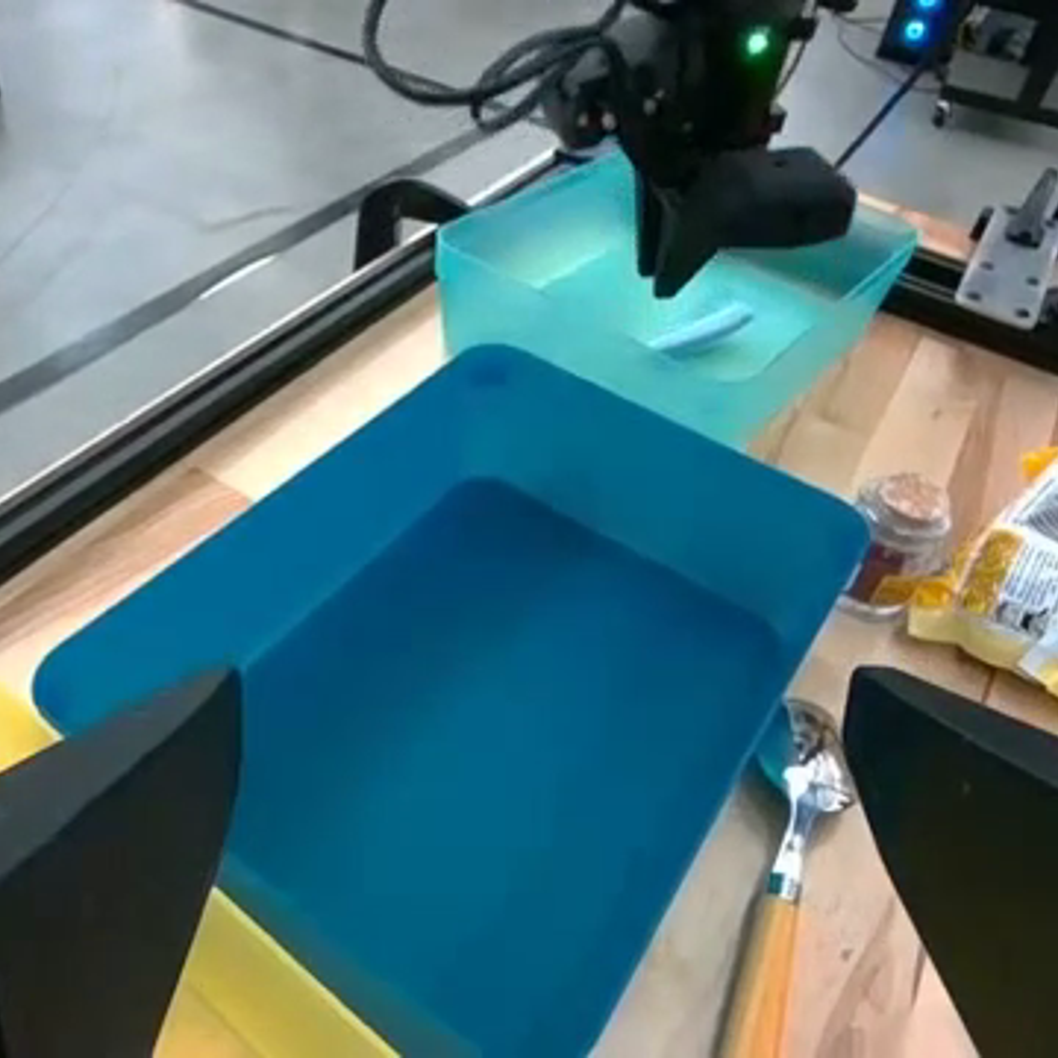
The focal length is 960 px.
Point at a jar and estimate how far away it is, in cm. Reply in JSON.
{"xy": [900, 501], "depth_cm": 39.4}
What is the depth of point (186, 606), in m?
0.322
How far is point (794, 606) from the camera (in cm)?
39.7
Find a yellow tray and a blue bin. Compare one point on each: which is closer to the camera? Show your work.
Yellow tray: pixel (254, 1009), depth ≈ 25.3 cm
Blue bin: pixel (512, 606), depth ≈ 40.5 cm
Depths: 25.3 < 40.5
Closer to the camera: yellow tray
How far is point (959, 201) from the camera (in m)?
3.013
